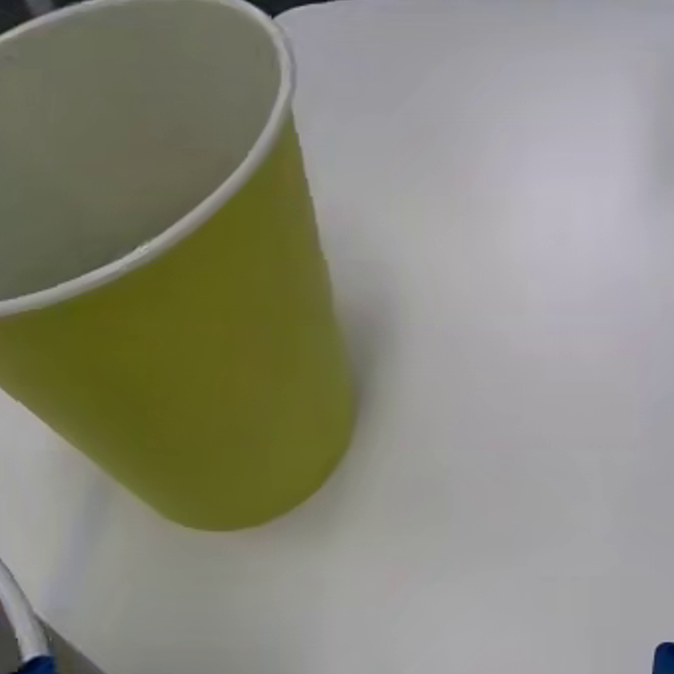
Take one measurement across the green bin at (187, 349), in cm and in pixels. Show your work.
Actual size: about 26.4 cm
Edges: (57, 11), (156, 509)
Size in the image = sqrt((156 - 57)^2 + (509 - 11)^2) = 508 px
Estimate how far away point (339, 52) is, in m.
0.721
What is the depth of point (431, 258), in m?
0.559
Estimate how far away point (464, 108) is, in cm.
64.0
